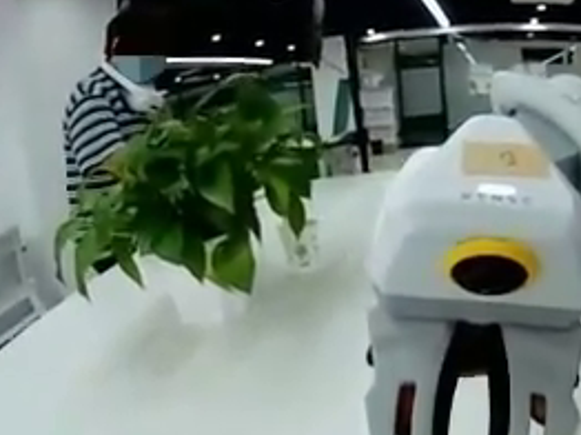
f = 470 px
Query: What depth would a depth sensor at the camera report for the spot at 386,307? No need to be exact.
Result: 17 centimeters
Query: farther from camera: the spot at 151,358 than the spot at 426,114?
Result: no
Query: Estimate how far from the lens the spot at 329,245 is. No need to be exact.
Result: 96 centimeters
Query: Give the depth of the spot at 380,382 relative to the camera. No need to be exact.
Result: 16 centimeters
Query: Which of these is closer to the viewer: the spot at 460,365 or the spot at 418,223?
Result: the spot at 418,223
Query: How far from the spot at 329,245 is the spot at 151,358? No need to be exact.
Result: 45 centimeters
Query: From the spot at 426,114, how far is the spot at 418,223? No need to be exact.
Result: 629 centimeters
